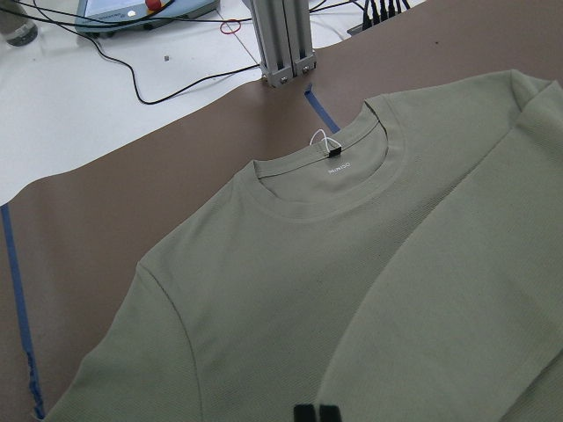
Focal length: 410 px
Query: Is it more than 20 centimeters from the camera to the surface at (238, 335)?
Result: Yep.
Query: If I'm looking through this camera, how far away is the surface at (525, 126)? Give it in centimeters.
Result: The estimated depth of the surface at (525, 126) from the camera is 44.5 centimeters.
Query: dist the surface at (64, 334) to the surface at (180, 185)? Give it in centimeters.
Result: The distance from the surface at (64, 334) to the surface at (180, 185) is 19.6 centimeters.
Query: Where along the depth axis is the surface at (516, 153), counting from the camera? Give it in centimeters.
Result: From the lens, the surface at (516, 153) is about 43.0 centimeters away.
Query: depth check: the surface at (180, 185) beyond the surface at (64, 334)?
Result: Yep.
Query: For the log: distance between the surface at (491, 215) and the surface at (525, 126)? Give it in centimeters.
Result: Measured point to point, the surface at (491, 215) and the surface at (525, 126) are 12.4 centimeters apart.
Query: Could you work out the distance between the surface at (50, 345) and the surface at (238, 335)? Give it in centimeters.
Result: A straight line from the surface at (50, 345) to the surface at (238, 335) would be 19.2 centimeters long.
